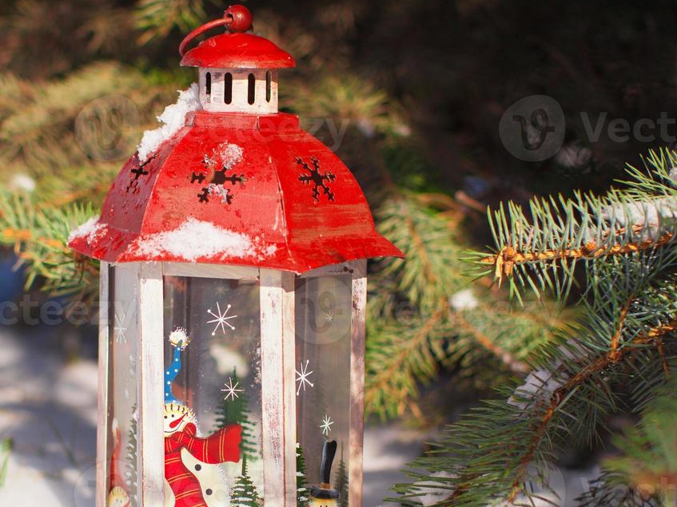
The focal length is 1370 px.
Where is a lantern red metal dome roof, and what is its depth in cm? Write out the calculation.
Pixel: (234, 197)
Edge pixels: (71, 235), (364, 197)
Size in the image = √((364 - 71)² + (235 - 197)²) = 295 px
True size ≈ 12.8 cm
Depth = focal length · true size / size in the image = 1370 · 12.8 / 295 = 59.4 cm
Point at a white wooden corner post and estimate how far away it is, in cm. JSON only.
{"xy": [151, 430], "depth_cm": 60.6}
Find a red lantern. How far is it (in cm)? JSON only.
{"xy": [240, 324], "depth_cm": 61.4}
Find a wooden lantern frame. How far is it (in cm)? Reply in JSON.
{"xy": [270, 425], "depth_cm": 60.2}
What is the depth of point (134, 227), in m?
0.586
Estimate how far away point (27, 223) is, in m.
0.703
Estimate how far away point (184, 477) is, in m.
0.612
